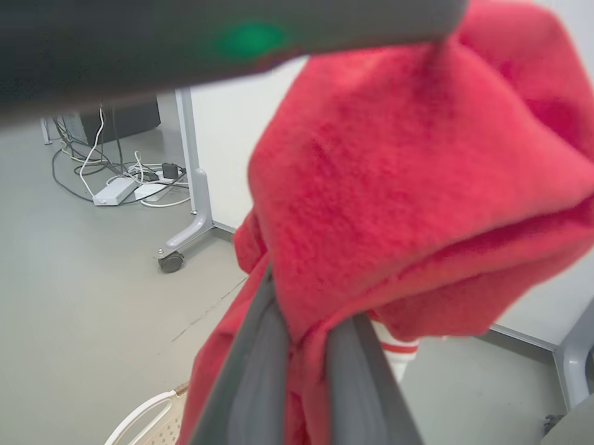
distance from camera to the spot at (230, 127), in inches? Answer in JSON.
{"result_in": 29.7}
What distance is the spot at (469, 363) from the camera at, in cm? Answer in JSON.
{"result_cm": 63.8}
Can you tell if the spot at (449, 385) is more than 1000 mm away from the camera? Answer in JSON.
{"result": false}
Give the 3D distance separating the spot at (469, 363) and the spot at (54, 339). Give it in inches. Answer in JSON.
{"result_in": 35.7}
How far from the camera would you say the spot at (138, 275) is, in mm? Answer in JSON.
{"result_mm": 839}
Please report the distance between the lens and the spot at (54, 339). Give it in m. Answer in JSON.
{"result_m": 0.662}
